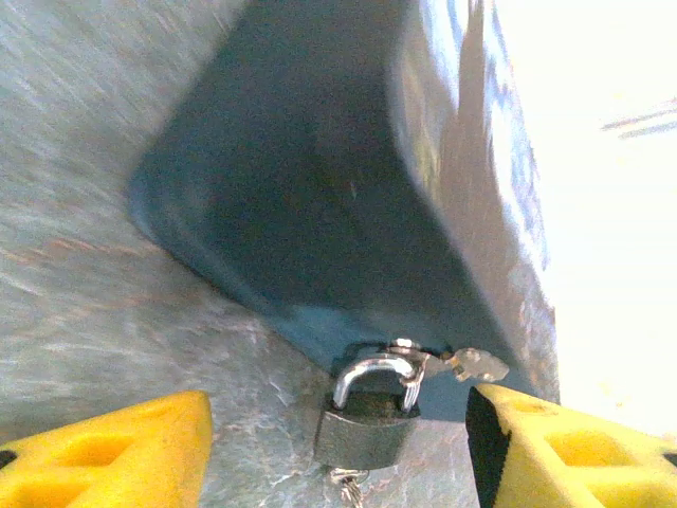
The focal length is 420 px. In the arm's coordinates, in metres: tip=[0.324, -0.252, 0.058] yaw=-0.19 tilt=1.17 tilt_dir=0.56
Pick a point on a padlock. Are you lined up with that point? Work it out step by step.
Padlock: pixel (365, 428)
Spot straight below the gripper: (204, 399)
Gap right in the image ≈ 0.042 m
Gap up in the image ≈ -0.011 m
Image right, in the arm's axes = (cos(yaw), sin(yaw)) = (cos(-0.19), sin(-0.19)) = (0.982, -0.189)
Image up, in the arm's axes = (-sin(yaw), cos(yaw)) = (0.189, 0.982)
Move = gap right · image right + gap up · image up = 0.042 · (0.982, -0.189) + (-0.011) · (0.189, 0.982) = (0.039, -0.019) m
Target = tip + move = (0.324, -0.252) + (0.039, -0.019) = (0.363, -0.271) m
Length of the move = √(0.039² + (-0.019)²) = 0.043 m
Lined up (within 0.02 m)? 0.043 ≥ 0.02, so no
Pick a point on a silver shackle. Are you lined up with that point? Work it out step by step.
Silver shackle: pixel (388, 362)
Spot straight below the gripper: (204, 399)
Gap right in the image ≈ 0.032 m
Gap up in the image ≈ 0.010 m
Image right, in the arm's axes = (cos(yaw), sin(yaw)) = (cos(-0.19), sin(-0.19)) = (0.982, -0.189)
Image up, in the arm's axes = (-sin(yaw), cos(yaw)) = (0.189, 0.982)
Move = gap right · image right + gap up · image up = 0.032 · (0.982, -0.189) + 0.010 · (0.189, 0.982) = (0.033, 0.004) m
Target = tip + move = (0.324, -0.252) + (0.033, 0.004) = (0.357, -0.248) m
Length of the move = √(0.033² + 0.004²) = 0.033 m
Lined up (within 0.02 m)? 0.033 ≥ 0.02, so no
